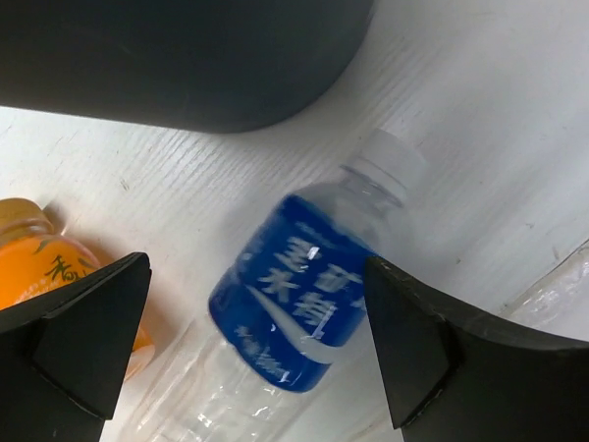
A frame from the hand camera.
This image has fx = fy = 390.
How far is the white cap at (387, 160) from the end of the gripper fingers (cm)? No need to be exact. Something like 10cm.
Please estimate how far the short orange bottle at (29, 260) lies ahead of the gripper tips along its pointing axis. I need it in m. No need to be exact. Roughly 0.02m.
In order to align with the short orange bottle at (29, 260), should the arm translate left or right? Looks like left.
